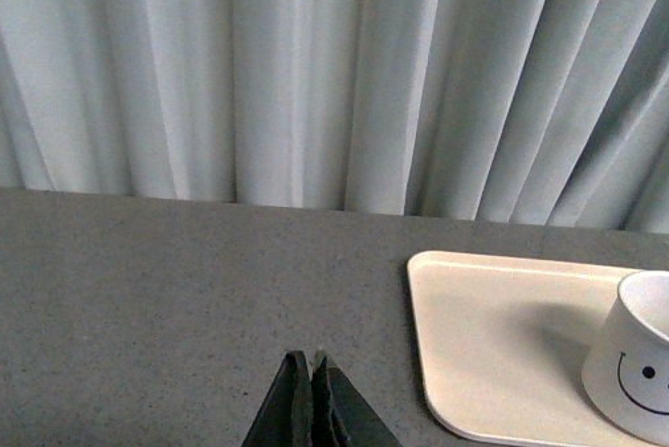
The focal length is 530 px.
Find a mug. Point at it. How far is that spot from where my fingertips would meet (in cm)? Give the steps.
Where the fingertips would meet: at (304, 368), depth ≈ 10.2 cm
Mug: at (633, 362), depth ≈ 33.6 cm
Forward = object depth − fingertip depth = 33.6 − 10.2 = 23.4 cm
Right of the fingertips ≈ 23.3 cm
Down from the fingertips ≈ 4.6 cm
Straight-line distance = √(forward² + right² + down²) = √(23.4² + 23.3² + 4.6²) = 33.3 cm
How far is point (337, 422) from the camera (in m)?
0.078
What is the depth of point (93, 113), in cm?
63.0
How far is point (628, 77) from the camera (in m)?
0.504
